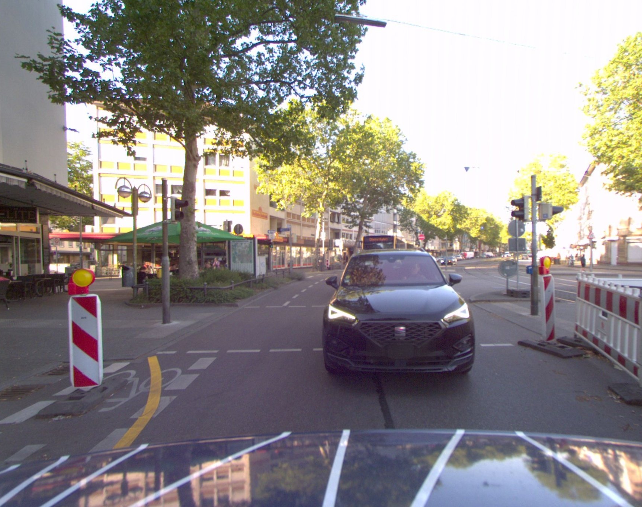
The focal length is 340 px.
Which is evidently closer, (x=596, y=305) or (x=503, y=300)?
(x=596, y=305)

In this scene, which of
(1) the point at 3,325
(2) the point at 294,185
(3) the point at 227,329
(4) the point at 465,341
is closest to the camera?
(4) the point at 465,341

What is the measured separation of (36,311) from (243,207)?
23075mm

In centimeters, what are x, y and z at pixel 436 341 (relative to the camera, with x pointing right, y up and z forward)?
(120, -91, 337)

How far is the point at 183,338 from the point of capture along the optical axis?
7275mm

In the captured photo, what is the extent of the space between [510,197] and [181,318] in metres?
58.7

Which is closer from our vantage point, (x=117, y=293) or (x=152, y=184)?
(x=117, y=293)

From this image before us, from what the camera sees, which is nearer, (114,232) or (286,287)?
(286,287)

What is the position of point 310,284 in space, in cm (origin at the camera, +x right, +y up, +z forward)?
(-52, -174, 1863)

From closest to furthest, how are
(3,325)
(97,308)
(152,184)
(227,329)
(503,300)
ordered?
(227,329) < (3,325) < (503,300) < (97,308) < (152,184)

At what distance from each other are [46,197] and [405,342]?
43.7 ft

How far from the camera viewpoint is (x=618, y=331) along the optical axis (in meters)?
3.66

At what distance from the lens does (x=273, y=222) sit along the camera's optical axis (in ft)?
132

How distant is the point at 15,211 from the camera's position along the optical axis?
509 inches

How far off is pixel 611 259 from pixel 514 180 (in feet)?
69.3

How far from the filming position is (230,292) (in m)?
11.4

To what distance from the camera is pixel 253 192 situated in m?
33.9

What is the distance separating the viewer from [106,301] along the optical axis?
42.8 ft

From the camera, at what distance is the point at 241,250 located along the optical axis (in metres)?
17.1

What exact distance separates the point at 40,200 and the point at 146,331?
7.93 metres

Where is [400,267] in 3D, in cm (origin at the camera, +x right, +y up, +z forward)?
(127, -22, 520)

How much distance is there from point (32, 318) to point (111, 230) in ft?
76.2

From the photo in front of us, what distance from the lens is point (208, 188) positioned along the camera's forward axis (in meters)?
32.3
